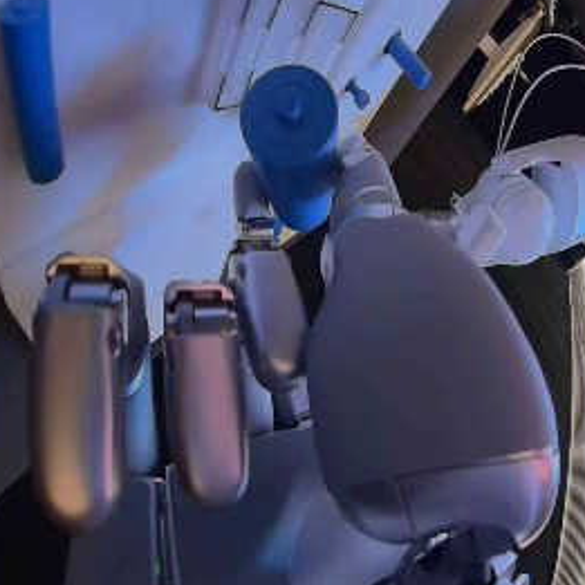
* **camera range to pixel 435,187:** 1.506 m
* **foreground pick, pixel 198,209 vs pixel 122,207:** Pixel 122,207
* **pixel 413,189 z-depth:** 1.402 m
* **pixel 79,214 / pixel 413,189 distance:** 1.511 m
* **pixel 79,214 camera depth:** 0.129 m
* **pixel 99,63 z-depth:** 0.085 m
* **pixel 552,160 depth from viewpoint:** 0.256 m
